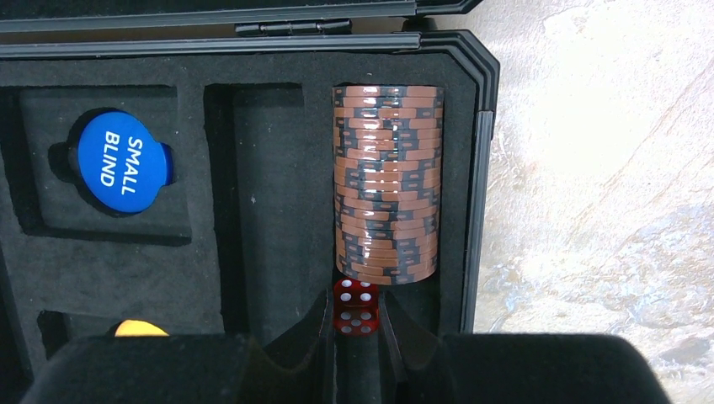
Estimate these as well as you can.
breadth of the blue disc at (122,159) = 4.6 cm.
